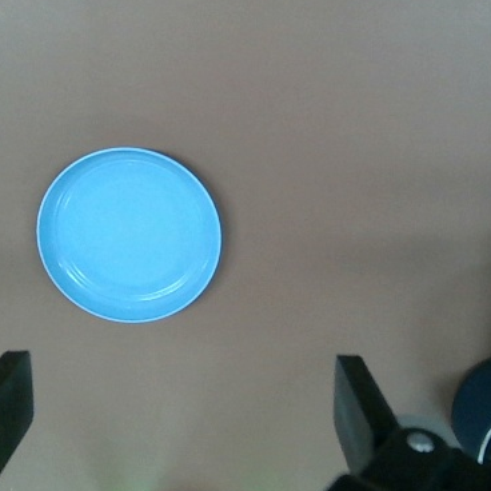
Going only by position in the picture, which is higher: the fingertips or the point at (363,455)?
The fingertips
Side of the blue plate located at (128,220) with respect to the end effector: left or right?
left
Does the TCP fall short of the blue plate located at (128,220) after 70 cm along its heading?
No
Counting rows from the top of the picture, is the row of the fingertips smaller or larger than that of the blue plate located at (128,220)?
Larger
